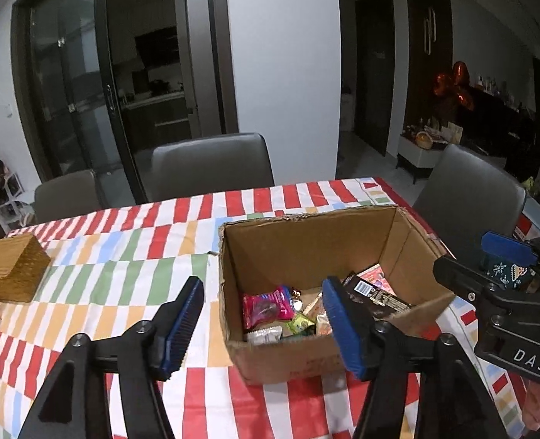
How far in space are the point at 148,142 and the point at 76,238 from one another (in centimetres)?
305.3

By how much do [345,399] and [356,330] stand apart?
0.791 ft

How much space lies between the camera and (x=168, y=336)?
7.2 centimetres

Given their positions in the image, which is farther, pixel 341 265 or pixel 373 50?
pixel 373 50

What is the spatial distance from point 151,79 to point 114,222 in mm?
3281

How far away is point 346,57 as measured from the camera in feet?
9.019

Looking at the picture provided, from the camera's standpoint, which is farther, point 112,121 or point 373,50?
point 373,50

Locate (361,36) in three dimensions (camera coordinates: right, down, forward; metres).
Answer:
(1.290, -2.537, 2.393)

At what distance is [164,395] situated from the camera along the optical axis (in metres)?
0.224

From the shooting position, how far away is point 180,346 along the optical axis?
0.252 ft

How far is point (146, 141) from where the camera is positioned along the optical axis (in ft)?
9.841

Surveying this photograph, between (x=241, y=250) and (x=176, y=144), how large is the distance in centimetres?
54.0

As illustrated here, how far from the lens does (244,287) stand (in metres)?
0.334

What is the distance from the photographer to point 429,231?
455 millimetres

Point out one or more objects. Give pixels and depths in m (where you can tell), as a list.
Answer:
- woven wicker box (15, 266)
- striped tablecloth (119, 266): 0.410 m
- open cardboard box (304, 239): 0.292 m
- pink packet (266, 305): 0.307 m
- dark chocolate bar (378, 294): 0.288 m

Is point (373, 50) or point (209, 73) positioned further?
point (373, 50)

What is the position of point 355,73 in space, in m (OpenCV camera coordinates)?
(1.266, -2.139, 2.843)

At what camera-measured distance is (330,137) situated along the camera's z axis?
4.438 ft
